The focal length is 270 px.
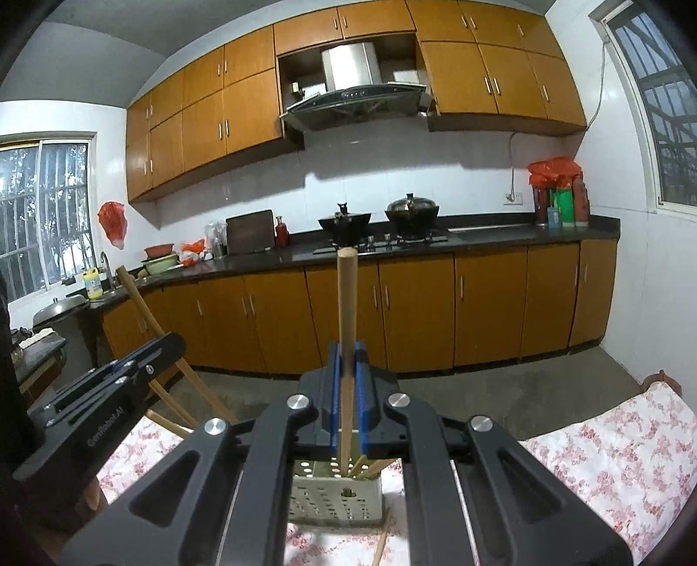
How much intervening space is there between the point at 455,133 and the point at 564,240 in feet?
3.37

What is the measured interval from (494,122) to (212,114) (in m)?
1.88

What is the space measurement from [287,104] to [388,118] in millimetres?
697

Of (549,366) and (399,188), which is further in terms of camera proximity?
(399,188)

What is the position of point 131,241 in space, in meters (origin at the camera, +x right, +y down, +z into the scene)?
(-1.945, -0.384, 1.817)

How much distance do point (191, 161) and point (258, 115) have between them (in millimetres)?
604

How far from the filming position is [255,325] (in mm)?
1539

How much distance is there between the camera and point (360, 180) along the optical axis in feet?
5.75

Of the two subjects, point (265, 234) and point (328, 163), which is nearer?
point (328, 163)

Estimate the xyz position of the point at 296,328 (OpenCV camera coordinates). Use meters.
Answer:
(-0.284, 0.256, 1.495)

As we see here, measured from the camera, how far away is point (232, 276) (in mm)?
1471

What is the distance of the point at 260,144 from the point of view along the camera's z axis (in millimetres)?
1442

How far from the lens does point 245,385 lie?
5.320ft

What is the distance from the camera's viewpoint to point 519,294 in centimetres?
121.7

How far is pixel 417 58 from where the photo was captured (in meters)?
1.25

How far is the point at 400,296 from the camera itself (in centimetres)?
133.9

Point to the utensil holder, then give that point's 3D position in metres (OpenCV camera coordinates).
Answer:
(335, 496), at (-0.011, 0.213, 0.205)

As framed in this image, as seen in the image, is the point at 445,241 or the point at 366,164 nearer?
the point at 445,241

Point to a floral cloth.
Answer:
(610, 456)
